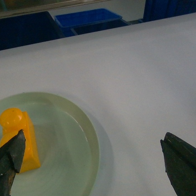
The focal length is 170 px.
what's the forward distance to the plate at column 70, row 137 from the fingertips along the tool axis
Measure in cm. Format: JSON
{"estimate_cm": 10}
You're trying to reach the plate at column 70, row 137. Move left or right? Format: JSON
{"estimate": "left"}
